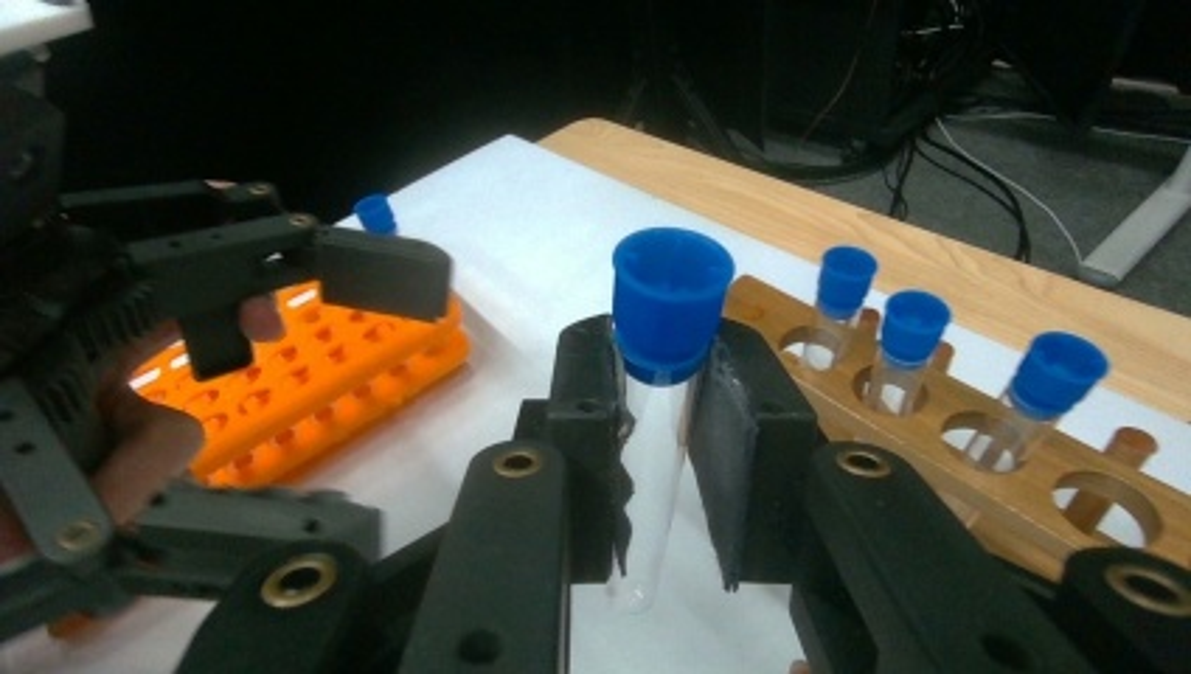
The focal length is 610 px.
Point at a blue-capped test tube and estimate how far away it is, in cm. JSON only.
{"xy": [1066, 363], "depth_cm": 14.7}
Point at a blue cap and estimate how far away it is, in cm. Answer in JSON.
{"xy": [675, 268], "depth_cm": 7.2}
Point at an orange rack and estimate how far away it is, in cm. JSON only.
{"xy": [352, 363], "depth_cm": 30.8}
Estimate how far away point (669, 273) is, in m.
0.072
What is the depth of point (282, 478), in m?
0.323
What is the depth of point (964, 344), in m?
0.314
